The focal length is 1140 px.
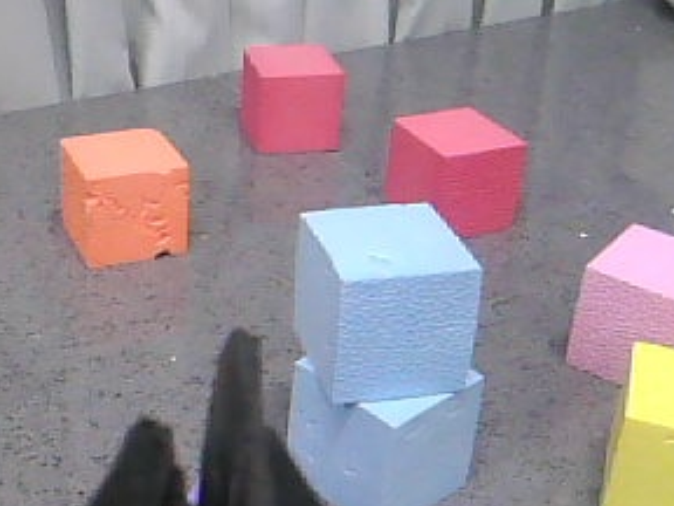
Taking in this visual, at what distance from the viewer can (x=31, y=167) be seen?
77.4 centimetres

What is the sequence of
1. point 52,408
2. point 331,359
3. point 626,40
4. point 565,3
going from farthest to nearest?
point 565,3, point 626,40, point 52,408, point 331,359

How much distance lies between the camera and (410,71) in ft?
3.229

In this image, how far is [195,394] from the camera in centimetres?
56.9

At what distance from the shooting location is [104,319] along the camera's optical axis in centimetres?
62.1

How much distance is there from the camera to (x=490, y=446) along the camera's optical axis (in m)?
0.556

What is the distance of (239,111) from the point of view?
2.902 ft

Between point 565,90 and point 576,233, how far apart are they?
0.829 ft

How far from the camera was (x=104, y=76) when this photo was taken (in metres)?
0.888

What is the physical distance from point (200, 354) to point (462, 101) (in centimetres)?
41.5

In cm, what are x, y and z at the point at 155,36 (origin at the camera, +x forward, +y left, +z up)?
(90.5, 14.4, 17.3)

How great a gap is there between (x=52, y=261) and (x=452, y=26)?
54.2cm

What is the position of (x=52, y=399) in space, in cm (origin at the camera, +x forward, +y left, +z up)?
(55.6, 14.0, -7.2)

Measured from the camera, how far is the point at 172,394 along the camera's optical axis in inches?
22.32

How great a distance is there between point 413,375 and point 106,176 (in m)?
0.245

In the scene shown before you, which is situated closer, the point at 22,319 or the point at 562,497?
the point at 562,497

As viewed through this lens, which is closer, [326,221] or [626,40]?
[326,221]

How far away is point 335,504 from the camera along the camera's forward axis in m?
0.507

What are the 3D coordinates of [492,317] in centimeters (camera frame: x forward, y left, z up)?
(65.5, -8.6, -3.6)

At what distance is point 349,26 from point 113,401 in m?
0.546

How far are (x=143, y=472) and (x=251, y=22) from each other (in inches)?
34.29

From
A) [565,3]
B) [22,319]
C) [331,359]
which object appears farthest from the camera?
[565,3]

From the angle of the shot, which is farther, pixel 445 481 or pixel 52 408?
pixel 52 408
